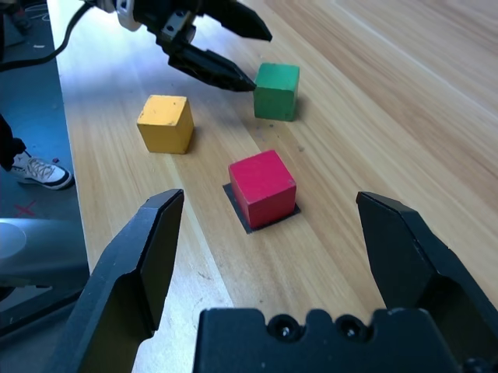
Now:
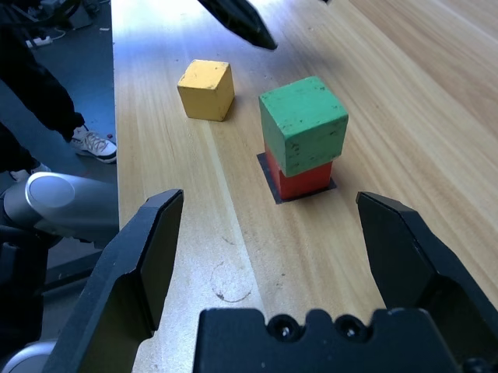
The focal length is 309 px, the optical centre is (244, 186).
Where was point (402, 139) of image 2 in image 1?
[354, 160]
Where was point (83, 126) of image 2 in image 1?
[24, 152]
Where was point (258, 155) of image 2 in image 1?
[224, 186]
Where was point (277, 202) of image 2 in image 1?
[247, 232]
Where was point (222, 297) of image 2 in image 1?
hidden
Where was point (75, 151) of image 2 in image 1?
[16, 179]
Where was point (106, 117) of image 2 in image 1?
[50, 141]
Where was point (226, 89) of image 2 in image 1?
[186, 123]
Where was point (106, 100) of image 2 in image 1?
[48, 123]
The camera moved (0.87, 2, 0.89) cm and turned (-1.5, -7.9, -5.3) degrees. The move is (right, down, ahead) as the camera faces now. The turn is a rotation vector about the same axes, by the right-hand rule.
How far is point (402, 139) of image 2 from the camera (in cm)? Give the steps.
Same point in image 1: (354, 160)
Lens distortion: small
Corrected for the turn = (354, 160) rotated by (1.5, 7.9, 5.3) degrees = (408, 163)
Shift in y = 163 − 139 = 24 px
Pixels from centre = 163 − 186 = -23 px
Depth = (focal length × move down − pixels from centre × move ahead) ÷ shift = (309 × 2 − (-23) × 0.89) ÷ 24 = (618 − (-20.47)) ÷ 24 = 638.47 ÷ 24 = 26.6 cm
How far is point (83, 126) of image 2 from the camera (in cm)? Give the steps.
Same point in image 1: (24, 152)
Lens distortion: small
Corrected for the turn = (24, 152) rotated by (1.5, 7.9, 5.3) degrees = (86, 130)
Shift in y = 130 − 126 = 4 px, too small to triangulate
Depth by eye ≈ 138.7 cm
